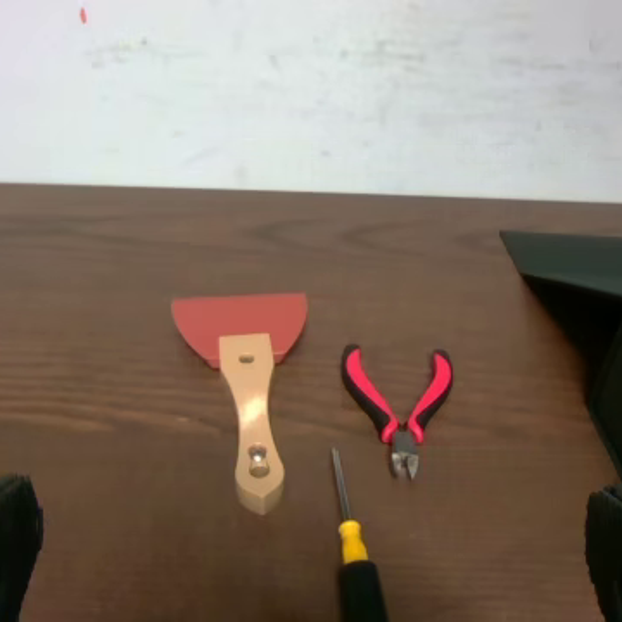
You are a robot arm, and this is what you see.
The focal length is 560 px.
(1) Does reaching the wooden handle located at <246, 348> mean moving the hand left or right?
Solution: left
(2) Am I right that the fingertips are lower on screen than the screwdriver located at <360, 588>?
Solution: no
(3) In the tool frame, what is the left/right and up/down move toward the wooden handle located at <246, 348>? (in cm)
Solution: left: 4.6 / down: 11.0
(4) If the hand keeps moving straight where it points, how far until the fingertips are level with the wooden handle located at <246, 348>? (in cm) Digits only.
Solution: 24.8
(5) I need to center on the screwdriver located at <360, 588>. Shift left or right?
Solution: right
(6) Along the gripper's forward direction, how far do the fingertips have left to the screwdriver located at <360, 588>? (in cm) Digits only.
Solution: 9.2
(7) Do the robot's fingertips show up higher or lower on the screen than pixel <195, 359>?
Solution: lower
